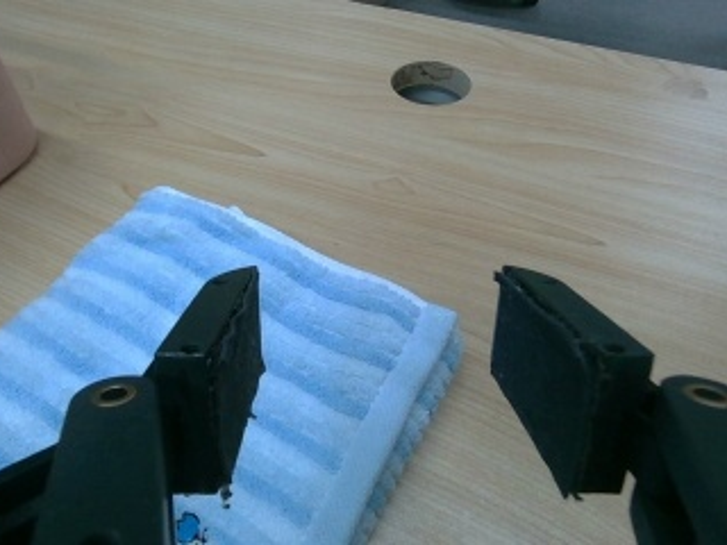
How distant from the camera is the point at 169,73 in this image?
31.3cm

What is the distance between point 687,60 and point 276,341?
163.8 centimetres

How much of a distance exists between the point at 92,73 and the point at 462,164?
246 mm

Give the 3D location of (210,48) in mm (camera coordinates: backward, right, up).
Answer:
(-332, -105, 154)

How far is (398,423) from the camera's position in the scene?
0.512 ft

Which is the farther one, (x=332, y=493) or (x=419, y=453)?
(x=419, y=453)

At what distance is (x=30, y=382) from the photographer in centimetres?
16.3

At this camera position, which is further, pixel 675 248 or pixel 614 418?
pixel 675 248

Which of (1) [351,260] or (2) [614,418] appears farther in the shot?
(1) [351,260]

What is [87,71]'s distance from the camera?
1.029 feet

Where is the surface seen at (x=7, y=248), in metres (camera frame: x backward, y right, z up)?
(-0.221, -0.167, 0.011)

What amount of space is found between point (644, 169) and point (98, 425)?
0.919 feet

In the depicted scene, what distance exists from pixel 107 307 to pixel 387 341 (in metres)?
0.11

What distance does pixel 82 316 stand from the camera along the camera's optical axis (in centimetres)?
17.8

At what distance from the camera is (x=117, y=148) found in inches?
10.49

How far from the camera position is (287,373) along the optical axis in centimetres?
17.4

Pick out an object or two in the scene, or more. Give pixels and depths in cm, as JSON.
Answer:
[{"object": "towel", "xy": [312, 330], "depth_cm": 18.4}]

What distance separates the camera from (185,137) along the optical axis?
0.27 m
